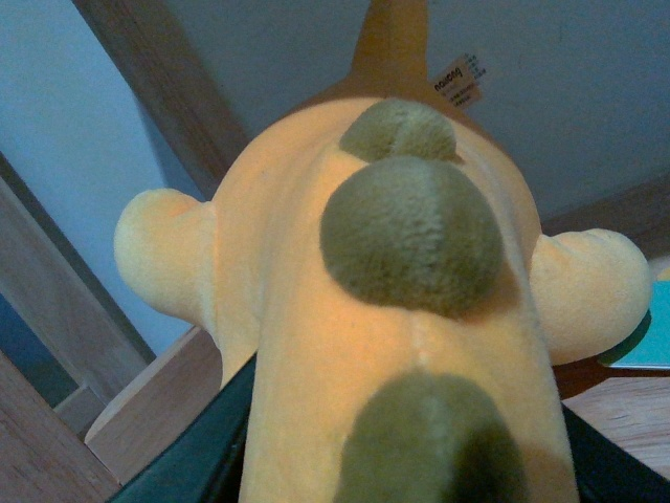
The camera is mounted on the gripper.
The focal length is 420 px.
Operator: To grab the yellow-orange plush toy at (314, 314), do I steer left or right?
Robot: Left.
